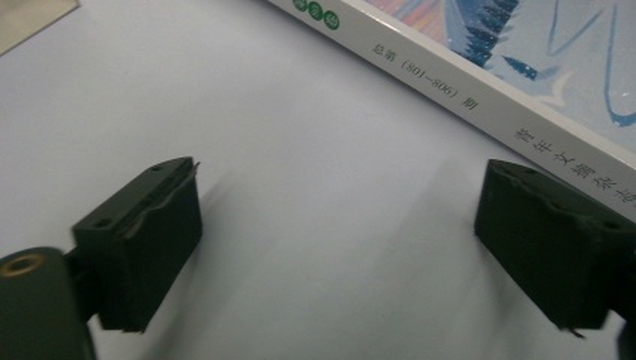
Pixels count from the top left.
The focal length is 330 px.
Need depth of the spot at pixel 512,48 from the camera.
Approximately 12.3 cm.

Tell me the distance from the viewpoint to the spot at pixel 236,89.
Approximately 11.9 cm.

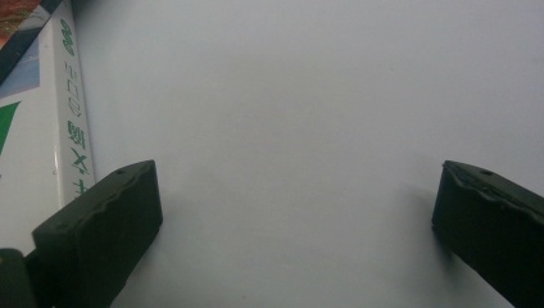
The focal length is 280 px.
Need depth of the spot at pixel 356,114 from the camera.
Approximately 11.4 cm.

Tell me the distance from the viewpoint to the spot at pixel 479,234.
Approximately 6.8 cm.

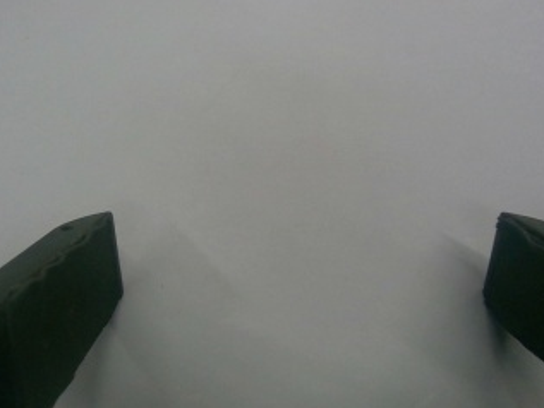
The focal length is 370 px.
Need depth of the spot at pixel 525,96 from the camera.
Approximately 12.3 cm.

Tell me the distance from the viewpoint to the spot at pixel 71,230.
Approximately 7.4 cm.

